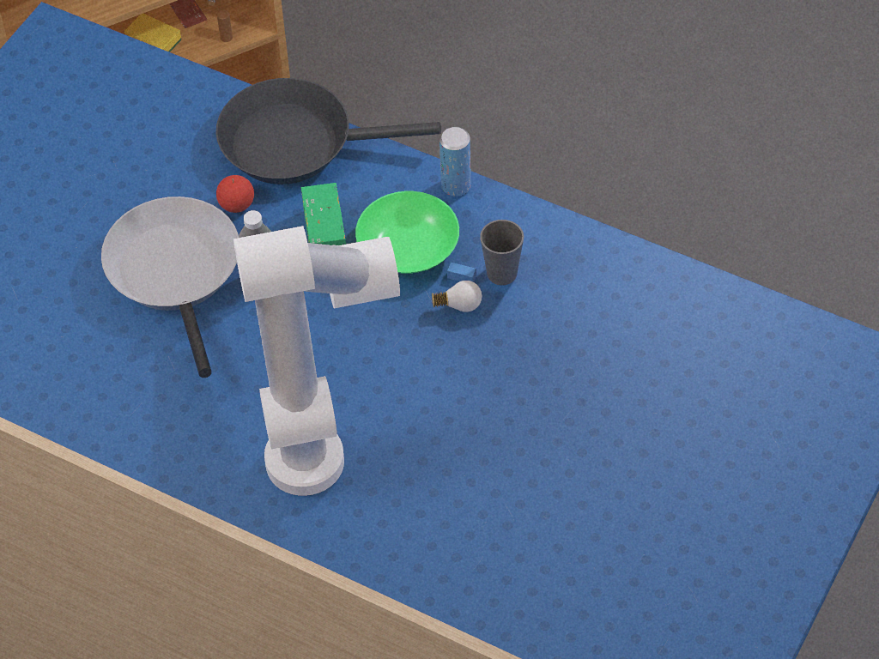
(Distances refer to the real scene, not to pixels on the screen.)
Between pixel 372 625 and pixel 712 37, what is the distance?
96.16 inches

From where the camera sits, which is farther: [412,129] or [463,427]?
[412,129]

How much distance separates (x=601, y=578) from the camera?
11.545ft

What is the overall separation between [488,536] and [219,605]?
0.473 metres

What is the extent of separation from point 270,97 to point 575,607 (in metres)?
1.179

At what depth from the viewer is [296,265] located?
3.320 m

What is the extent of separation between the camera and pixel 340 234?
3853 millimetres

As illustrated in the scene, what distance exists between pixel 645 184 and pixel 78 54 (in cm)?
152.2

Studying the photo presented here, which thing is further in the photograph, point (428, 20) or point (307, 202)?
point (428, 20)

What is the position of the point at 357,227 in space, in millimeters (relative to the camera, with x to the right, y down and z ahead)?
(-142, -177, 3891)

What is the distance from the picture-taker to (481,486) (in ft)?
11.890

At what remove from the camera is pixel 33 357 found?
379.9 centimetres

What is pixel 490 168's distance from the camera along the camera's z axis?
17.138ft

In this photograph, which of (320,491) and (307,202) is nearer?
(320,491)

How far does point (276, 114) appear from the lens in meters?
4.102

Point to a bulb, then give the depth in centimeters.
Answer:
[459, 297], 379.4 centimeters

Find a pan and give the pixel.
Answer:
(293, 129)

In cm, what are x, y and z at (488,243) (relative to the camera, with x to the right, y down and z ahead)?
(8.5, -14.8, 384.1)

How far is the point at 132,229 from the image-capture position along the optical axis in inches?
154.82
